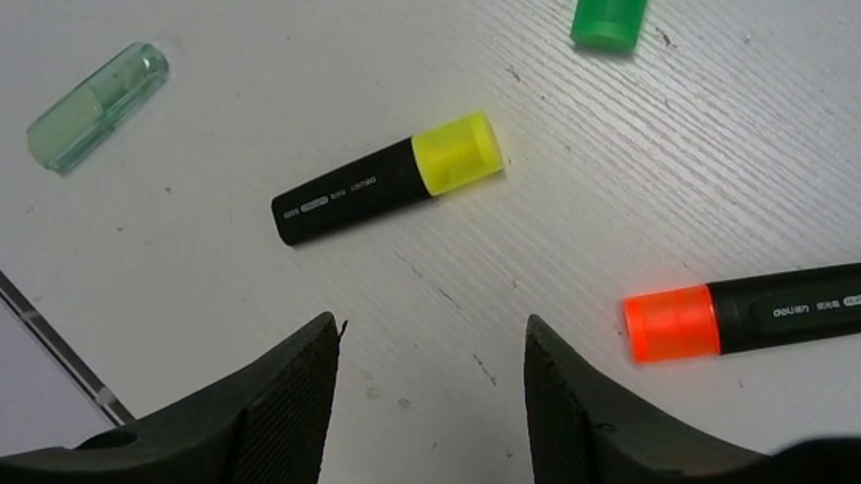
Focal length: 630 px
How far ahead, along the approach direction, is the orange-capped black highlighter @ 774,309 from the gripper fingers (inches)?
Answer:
1.9
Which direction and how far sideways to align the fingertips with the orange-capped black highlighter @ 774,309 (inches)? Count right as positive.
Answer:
4.8
